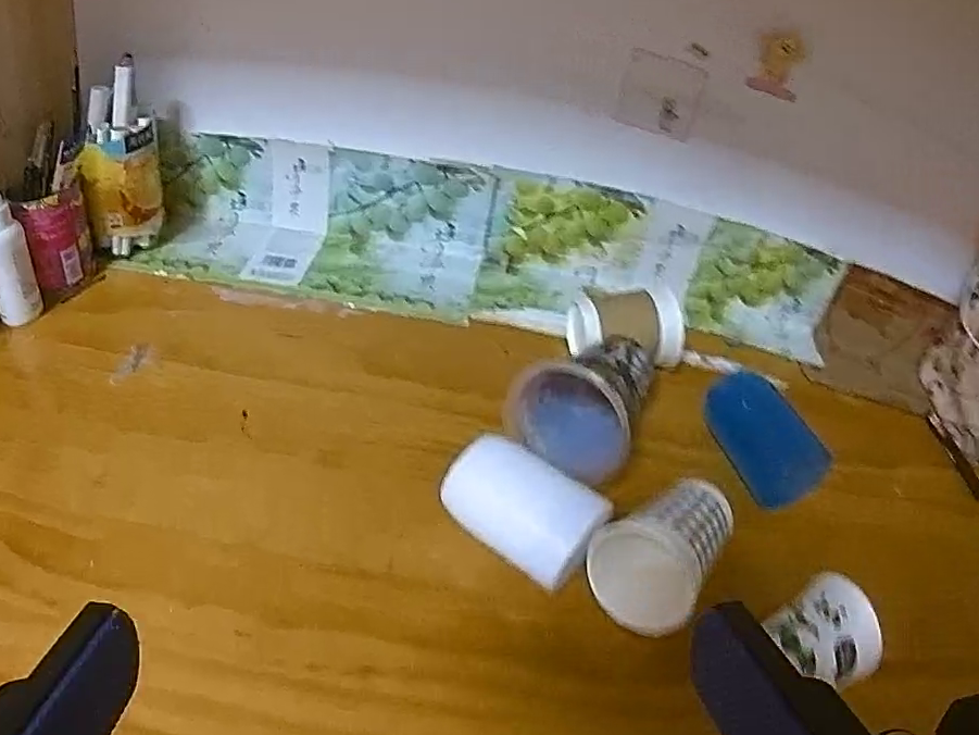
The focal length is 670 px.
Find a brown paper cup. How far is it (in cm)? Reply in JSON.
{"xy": [630, 321], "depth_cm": 49.9}
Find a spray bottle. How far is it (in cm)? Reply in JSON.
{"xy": [7, 257], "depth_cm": 46.4}
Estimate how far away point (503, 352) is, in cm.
53.5
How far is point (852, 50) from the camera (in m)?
0.407
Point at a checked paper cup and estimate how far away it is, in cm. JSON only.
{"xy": [663, 553], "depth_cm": 33.6}
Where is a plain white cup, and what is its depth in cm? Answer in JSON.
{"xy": [522, 510], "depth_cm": 36.5}
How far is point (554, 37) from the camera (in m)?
0.470
